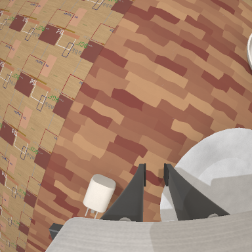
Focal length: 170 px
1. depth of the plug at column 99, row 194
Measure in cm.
That's 18.7 centimetres.
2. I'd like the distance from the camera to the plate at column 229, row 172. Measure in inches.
Estimated at 7.9 inches.
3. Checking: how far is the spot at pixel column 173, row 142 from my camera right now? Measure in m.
The camera is 0.206 metres from the spot at pixel column 173, row 142.
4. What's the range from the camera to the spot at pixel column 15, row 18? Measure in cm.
The spot at pixel column 15, row 18 sits about 89.4 centimetres away.
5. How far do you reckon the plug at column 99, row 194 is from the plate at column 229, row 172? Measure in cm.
Looks like 17.6 centimetres.
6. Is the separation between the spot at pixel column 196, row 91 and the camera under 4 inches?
No
